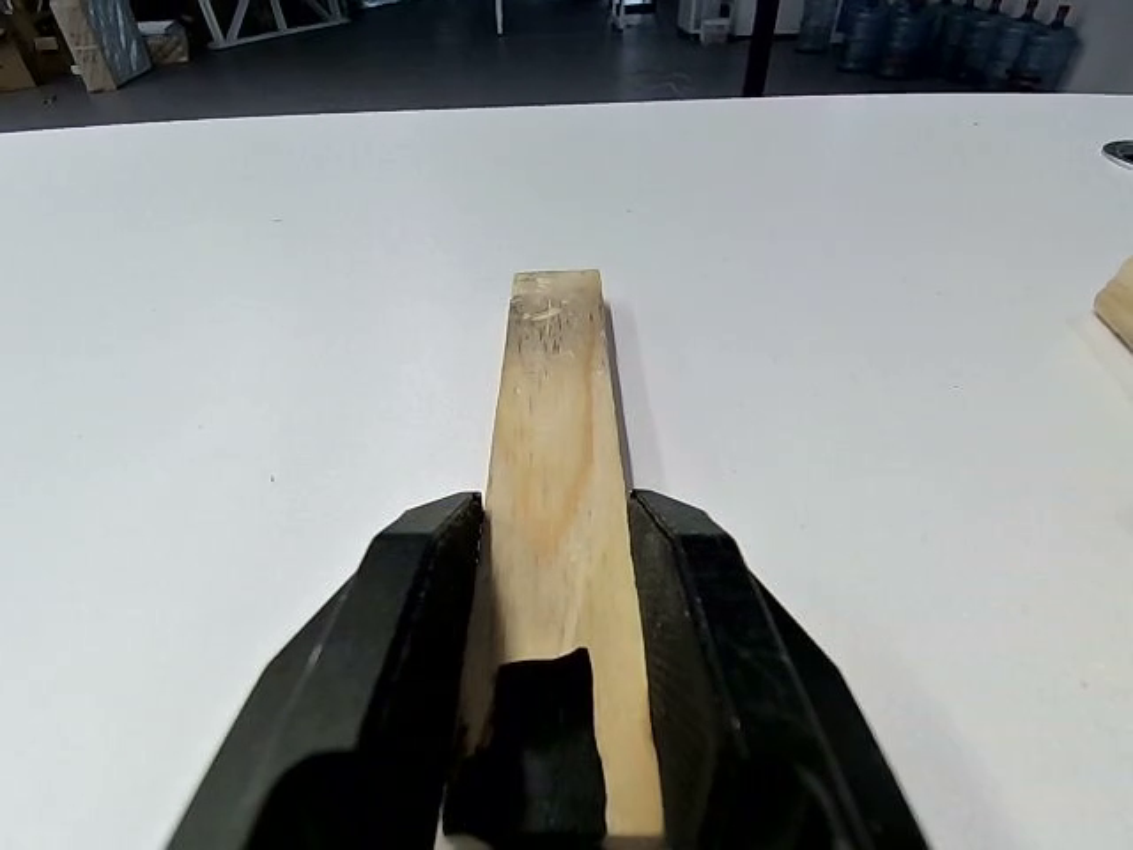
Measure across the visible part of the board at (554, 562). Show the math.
Real span ~ 2.6 cm
Edge pixels: (479, 571), (629, 554)
Apparent span = sqrt((629 - 479)**2 + (571 - 554)**2) = 151 px
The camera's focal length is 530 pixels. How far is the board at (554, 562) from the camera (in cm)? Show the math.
Depth = focal length * real span / apparent span = 530 * 2.6 / 151 = 9.1 cm
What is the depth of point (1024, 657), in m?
0.084
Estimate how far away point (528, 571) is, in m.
0.091
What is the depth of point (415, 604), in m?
0.064
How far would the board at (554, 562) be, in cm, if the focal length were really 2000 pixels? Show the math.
Depth = focal length * real span / apparent span = 2000 * 2.6 / 151 = 34.4 cm
